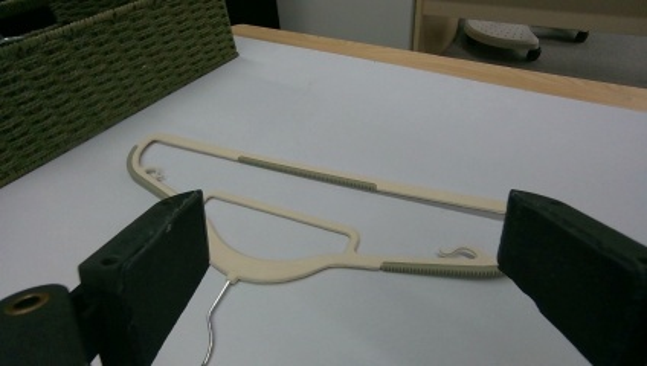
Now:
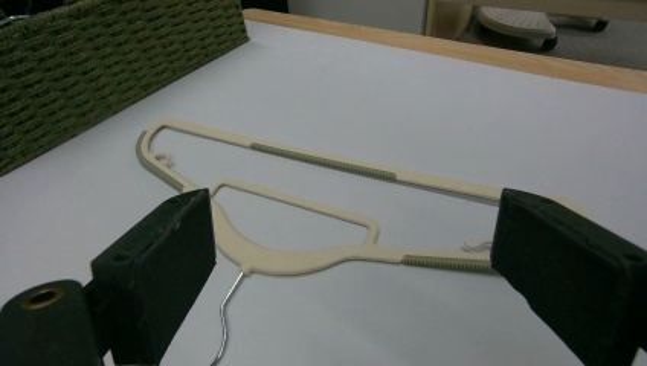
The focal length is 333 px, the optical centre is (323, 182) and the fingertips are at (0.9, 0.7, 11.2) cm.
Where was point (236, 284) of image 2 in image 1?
[223, 292]
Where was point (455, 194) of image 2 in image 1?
[432, 203]
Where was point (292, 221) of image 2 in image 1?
[277, 231]
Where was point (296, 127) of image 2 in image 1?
[283, 140]
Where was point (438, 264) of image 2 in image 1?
[415, 270]
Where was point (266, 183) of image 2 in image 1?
[253, 195]
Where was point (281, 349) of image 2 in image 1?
[265, 354]
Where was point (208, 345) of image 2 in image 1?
[194, 351]
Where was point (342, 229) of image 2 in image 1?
[324, 238]
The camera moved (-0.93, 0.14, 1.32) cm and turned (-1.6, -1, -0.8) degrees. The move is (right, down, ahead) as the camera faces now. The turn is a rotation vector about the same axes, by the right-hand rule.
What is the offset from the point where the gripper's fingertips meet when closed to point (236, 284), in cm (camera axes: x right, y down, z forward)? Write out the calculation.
Same point in image 1: (223, 292)
Lens distortion: small
Without the rotation = (223, 292) rotated by (1.6, 1, 0.8) degrees = (229, 280)
Shift in x = 229 − 236 = -7 px, too small to triangulate
Depth by eye ≈ 22.9 cm
Right of the camera = (x − centre x) × depth ÷ focal length = (236 − 323) × 22.9 ÷ 333 = -6.0 cm
Down from the camera = (y − centre y) × depth ÷ focal length = (284 − 182) × 22.9 ÷ 333 = 7.0 cm
Offset = (right, down, depth) − fingertips = (-6.0, 7.0, 22.9) − (0.9, 0.7, 11.2) = (-6.9, 6.3, 11.7) cm
Is that point where the fingertips would close? no
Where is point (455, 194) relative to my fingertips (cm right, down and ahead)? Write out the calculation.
Same point in image 1: (432, 203)
Lens distortion: small
Without the rotation = (432, 203) rotated by (1.6, 1, 0.8) degrees = (438, 195)
Shift in x = 438 − 455 = -17 px
Pixels from centre = 438 − 323 = 115 px
Depth = (focal length × move right − pixels from centre × move ahead) ÷ shift = (333 × (-0.93) − 115 × 1.32) ÷ (-17) = (-309.69 − 151.8) ÷ (-17) = -461.49 ÷ (-17) = 27.1 cm
Right of the camera = (x − centre x) × depth ÷ focal length = (455 − 323) × 27.1 ÷ 333 = 10.7 cm
Down from the camera = (y − centre y) × depth ÷ focal length = (194 − 182) × 27.1 ÷ 333 = 1.0 cm
Offset = (right, down, depth) − fingertips = (10.7, 1.0, 27.1) − (0.9, 0.7, 11.2) = (9.8, 0.3, 15.9) cm
Is that point where the fingertips would close? no
